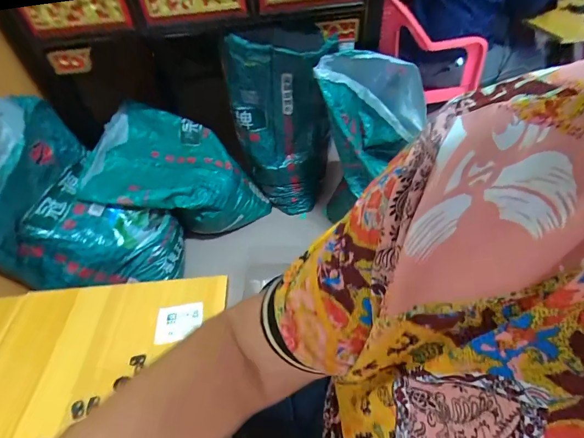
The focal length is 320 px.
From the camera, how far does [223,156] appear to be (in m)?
1.095

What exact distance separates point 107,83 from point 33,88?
0.616 feet

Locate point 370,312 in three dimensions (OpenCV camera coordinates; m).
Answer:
(0.049, 0.058, 0.200)

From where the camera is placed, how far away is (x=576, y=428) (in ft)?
0.481

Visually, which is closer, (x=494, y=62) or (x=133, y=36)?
(x=133, y=36)

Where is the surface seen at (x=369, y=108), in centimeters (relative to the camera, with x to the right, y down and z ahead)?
(22.2, -31.7, 92.4)

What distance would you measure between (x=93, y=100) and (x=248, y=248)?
0.686 meters

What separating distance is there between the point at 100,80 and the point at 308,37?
648 mm

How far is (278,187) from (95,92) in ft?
2.157

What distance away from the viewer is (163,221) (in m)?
0.981

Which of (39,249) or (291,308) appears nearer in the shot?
(291,308)

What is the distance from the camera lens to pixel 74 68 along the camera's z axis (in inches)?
33.75

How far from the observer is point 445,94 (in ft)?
3.802

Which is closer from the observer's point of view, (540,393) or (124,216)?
(540,393)

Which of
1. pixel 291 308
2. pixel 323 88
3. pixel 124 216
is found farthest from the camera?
pixel 124 216

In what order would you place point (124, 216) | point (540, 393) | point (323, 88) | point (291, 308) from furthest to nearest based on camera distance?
point (124, 216)
point (323, 88)
point (291, 308)
point (540, 393)

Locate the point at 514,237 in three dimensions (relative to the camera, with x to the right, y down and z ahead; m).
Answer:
(0.103, 0.009, 0.150)

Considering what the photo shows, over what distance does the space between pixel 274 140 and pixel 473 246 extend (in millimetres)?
998

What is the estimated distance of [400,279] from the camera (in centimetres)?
17.1

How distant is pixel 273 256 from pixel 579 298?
94.2cm

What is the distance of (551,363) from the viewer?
150 millimetres

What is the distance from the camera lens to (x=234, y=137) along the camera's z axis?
1.077 metres

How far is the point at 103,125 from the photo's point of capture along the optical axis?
1093 millimetres
